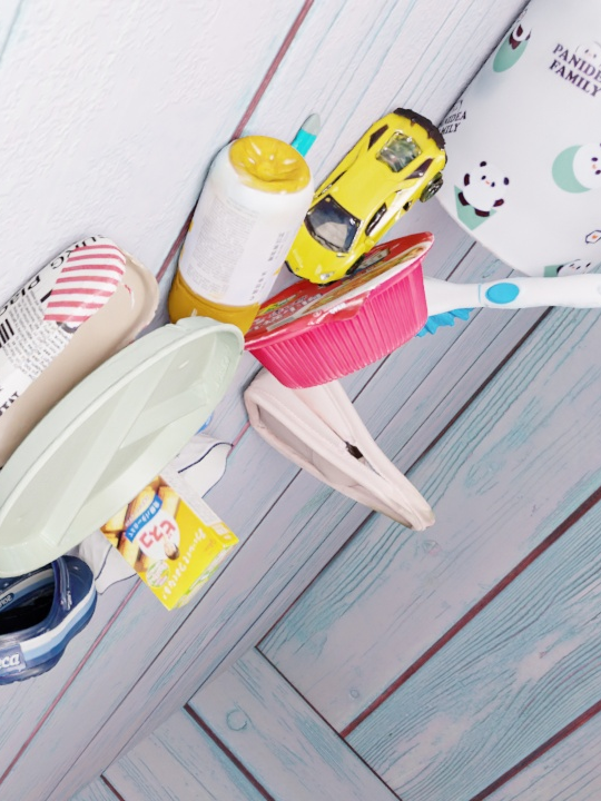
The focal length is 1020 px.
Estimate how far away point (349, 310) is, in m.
0.815
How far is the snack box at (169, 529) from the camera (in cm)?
91.1
